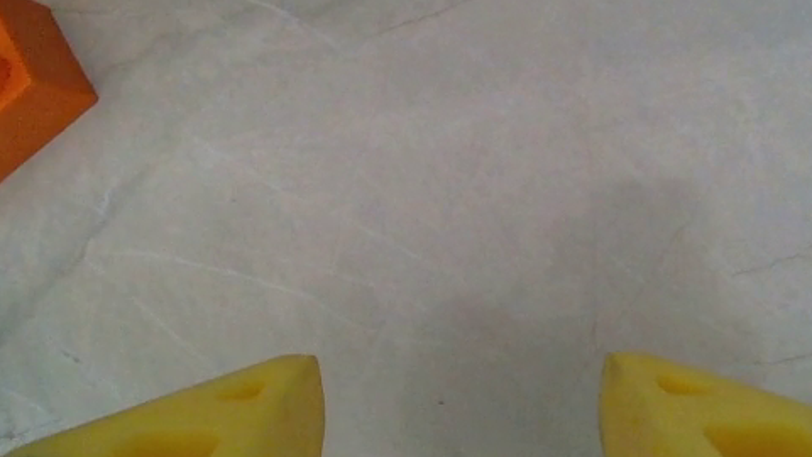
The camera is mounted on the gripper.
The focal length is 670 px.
Which side should the gripper move toward to decrease its distance from the orange brick at (4, 83)? Format: JSON
=> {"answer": "left"}
Looking at the photo, should the gripper move up or down to increase its distance from the orange brick at (4, 83)? Format: JSON
=> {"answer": "down"}
Does a forward translation of 3.9 cm carry the gripper's fingertips past the point level with the orange brick at (4, 83)? Format: JSON
=> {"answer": false}
